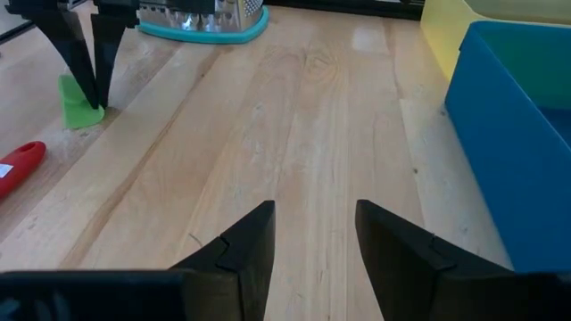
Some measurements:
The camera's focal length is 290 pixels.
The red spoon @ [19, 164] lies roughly 19.2 cm from the fingertips.
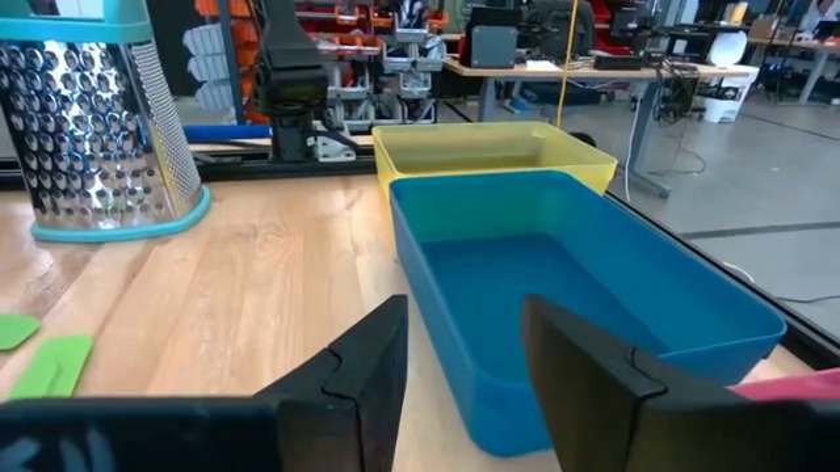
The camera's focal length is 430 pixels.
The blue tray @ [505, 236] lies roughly 34.6 cm from the fingertips.
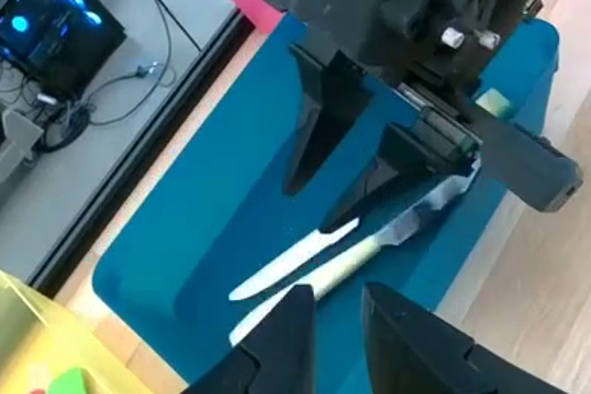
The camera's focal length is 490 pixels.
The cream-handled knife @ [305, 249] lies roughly 21.2 cm from the fingertips.
